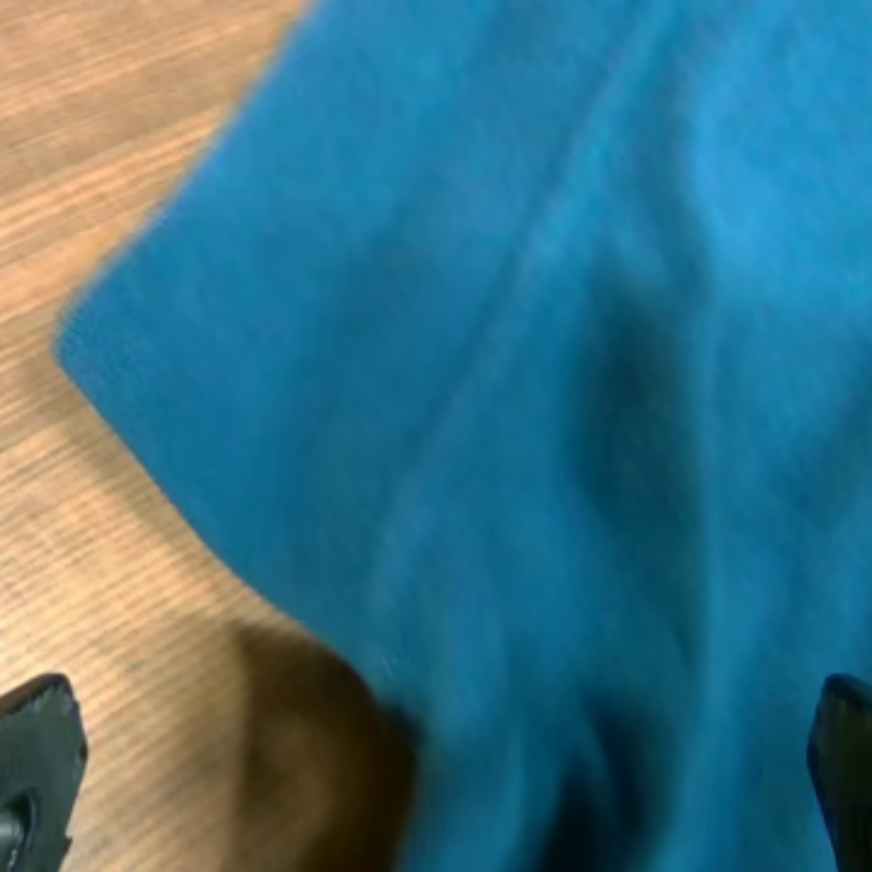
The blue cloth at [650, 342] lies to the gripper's right.
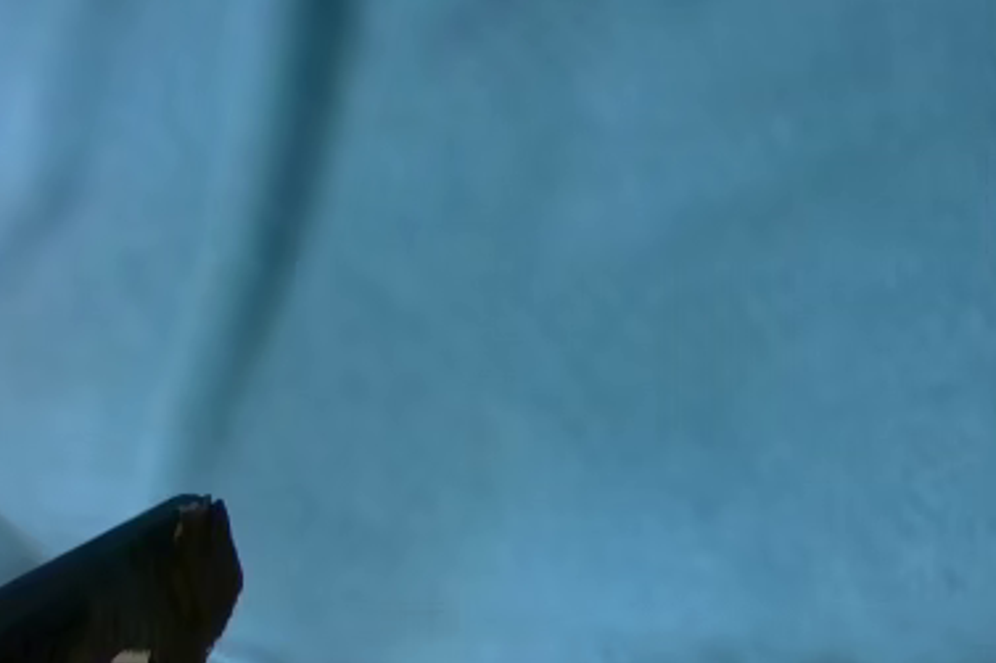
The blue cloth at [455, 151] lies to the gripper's left.
